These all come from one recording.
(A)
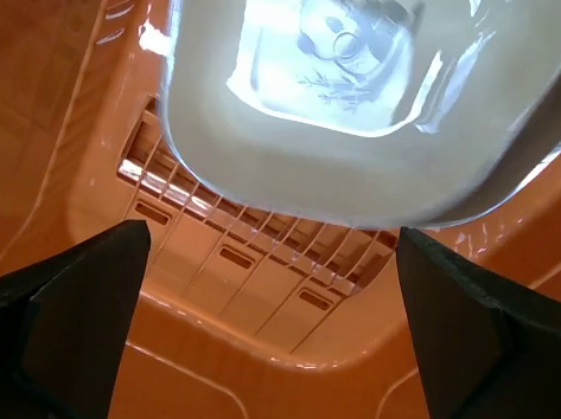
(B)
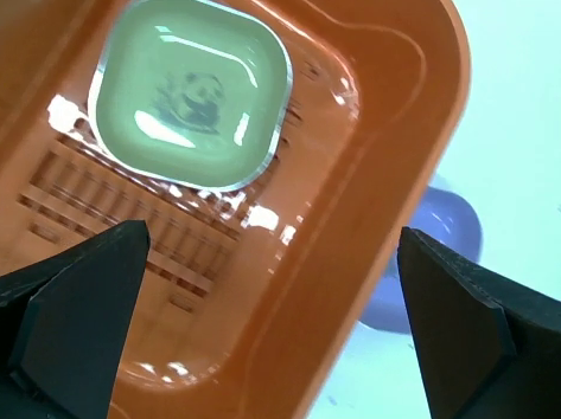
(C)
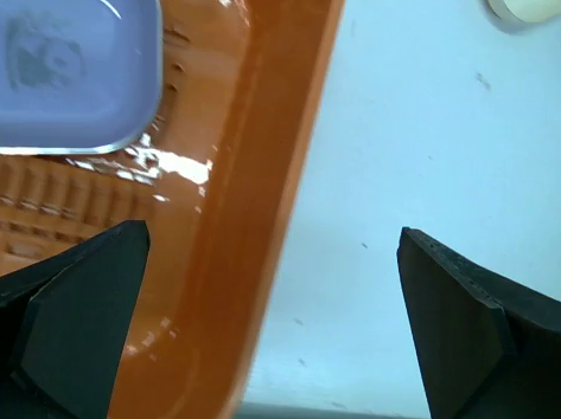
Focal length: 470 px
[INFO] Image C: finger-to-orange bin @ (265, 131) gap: 7.0 inches
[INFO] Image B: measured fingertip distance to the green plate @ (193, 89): 10.3 inches
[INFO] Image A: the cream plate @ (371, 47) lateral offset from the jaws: right: 1.8 inches
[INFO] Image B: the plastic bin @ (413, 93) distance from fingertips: 9.8 inches
